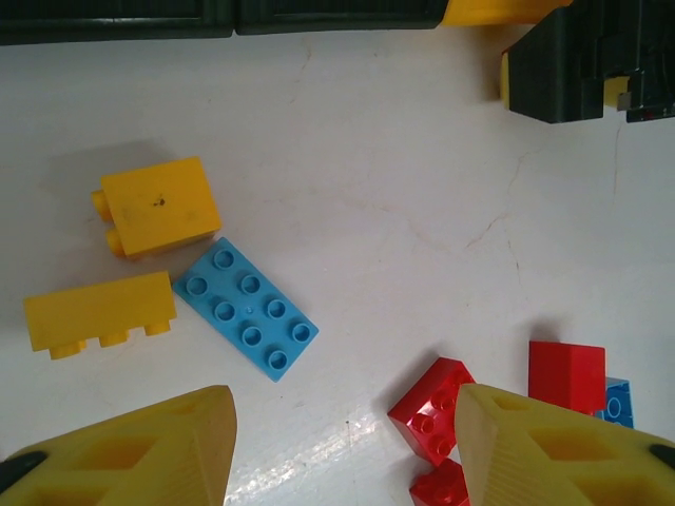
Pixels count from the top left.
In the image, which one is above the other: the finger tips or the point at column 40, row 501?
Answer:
The finger tips
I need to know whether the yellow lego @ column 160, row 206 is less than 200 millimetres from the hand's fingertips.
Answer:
Yes
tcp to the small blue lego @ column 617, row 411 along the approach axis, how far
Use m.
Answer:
0.133 metres
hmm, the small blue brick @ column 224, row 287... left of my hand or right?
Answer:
Left
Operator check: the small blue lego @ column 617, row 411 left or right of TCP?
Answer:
Right
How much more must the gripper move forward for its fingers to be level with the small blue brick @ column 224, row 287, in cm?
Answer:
8.7 centimetres
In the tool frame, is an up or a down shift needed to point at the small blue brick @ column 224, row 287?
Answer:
Down
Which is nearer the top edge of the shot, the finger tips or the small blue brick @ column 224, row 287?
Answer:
The small blue brick @ column 224, row 287
